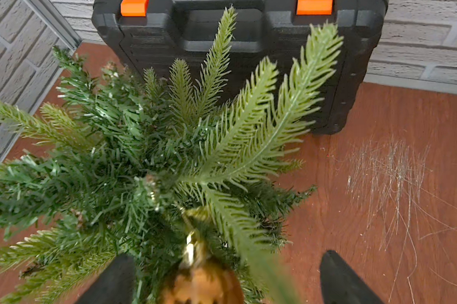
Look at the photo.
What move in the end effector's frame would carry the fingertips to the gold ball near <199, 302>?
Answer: 1.3 centimetres to the left, 3.2 centimetres down and 0.7 centimetres forward.
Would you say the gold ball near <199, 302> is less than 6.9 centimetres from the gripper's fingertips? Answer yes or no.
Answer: Yes.
